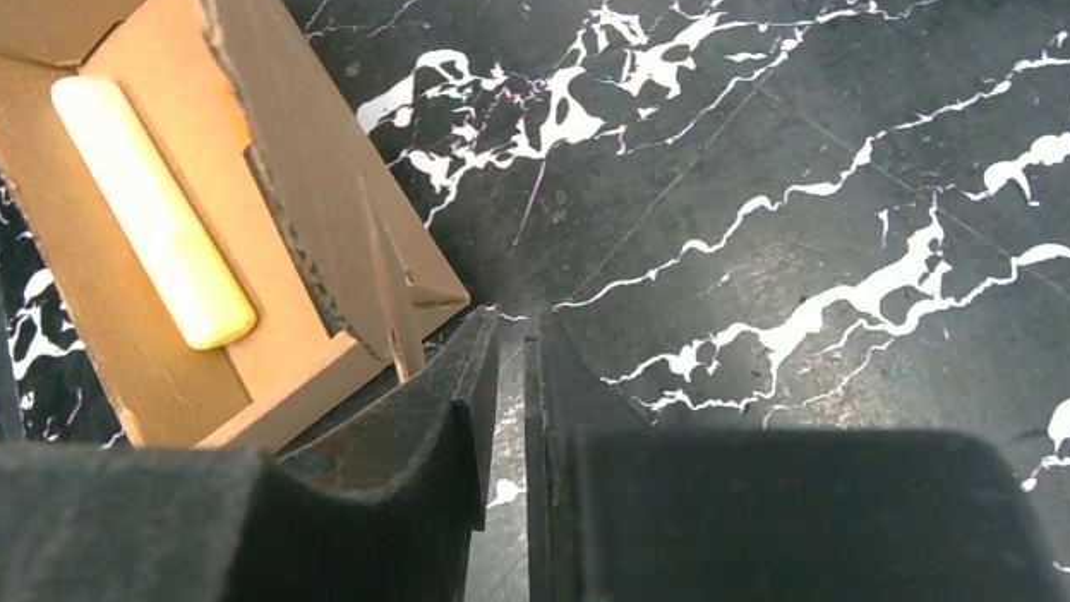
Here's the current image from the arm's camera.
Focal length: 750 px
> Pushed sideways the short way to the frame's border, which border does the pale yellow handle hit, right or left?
Left
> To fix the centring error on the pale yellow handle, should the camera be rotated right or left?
Left
